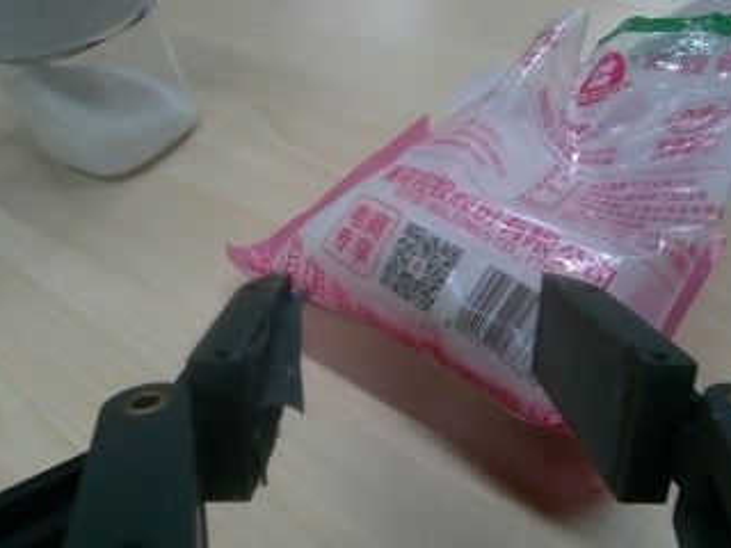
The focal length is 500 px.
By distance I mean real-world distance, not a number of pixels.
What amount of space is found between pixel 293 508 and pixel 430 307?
0.242 feet

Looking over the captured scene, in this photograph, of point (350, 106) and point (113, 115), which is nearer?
point (113, 115)

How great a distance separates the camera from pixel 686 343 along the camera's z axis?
0.572 ft

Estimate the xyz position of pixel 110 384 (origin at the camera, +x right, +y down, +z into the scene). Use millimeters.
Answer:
(-94, 41, 182)

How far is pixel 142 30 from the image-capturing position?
0.23m

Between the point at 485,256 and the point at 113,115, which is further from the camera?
the point at 113,115

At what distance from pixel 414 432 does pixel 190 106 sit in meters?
0.22

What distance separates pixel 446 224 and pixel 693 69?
124 mm

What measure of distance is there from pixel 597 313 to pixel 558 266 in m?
0.06

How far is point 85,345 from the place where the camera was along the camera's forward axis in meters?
0.19

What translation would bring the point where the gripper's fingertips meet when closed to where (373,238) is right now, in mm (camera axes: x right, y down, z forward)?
(-7, -18, 48)

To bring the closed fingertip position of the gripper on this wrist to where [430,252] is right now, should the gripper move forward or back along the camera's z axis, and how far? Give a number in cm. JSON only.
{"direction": "forward", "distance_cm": 3.6}

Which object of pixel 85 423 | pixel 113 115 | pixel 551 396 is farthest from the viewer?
pixel 113 115

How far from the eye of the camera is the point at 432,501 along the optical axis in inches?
5.84

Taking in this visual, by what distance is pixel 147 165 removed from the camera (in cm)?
26.5

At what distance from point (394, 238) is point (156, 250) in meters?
0.12

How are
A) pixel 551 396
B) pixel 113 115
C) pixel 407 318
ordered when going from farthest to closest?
pixel 113 115, pixel 407 318, pixel 551 396

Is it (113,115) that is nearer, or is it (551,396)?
(551,396)

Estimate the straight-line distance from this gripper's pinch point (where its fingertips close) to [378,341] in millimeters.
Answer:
75

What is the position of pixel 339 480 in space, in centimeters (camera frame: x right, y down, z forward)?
(-0.8, 6.4, 15.4)

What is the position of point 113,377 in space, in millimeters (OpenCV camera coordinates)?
(-94, 39, 184)

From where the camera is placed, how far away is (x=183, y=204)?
0.795 ft

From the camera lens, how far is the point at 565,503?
0.14m

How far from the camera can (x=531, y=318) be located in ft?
0.43

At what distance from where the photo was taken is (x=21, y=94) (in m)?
0.23

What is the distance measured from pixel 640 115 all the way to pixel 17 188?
0.30m

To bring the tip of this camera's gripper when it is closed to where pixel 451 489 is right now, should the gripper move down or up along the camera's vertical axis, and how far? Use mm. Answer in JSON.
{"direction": "down", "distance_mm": 59}
